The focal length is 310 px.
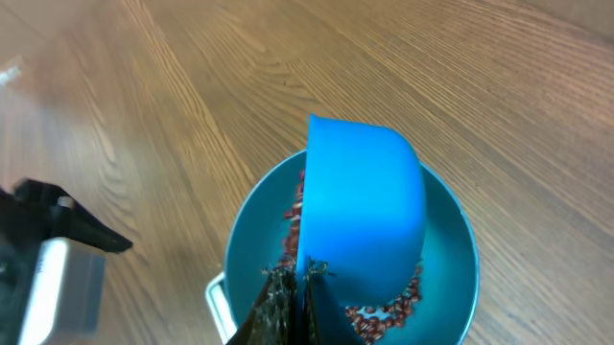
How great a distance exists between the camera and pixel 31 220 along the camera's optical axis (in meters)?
0.12

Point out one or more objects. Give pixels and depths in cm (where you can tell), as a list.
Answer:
- bowl (451, 259): 20.9 cm
- beans (385, 311)

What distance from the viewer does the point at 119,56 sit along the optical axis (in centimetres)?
59.6

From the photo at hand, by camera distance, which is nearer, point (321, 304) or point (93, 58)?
point (321, 304)

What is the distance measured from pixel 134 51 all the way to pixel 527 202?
2.148 ft

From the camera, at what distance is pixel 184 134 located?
442mm

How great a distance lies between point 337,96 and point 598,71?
0.843 feet

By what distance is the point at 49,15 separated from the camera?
0.71 meters

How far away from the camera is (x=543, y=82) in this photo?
1.016 feet

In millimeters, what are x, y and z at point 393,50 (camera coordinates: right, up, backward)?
(111, 151, -387)

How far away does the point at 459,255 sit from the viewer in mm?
197

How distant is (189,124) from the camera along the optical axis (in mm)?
449

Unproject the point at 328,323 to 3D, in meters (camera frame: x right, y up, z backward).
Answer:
(0.005, -0.030, -0.061)

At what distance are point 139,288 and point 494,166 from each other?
40.5 cm

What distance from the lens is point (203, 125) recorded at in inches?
17.25

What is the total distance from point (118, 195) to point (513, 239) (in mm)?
474

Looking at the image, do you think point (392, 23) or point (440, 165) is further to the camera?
point (392, 23)

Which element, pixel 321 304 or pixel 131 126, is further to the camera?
pixel 131 126
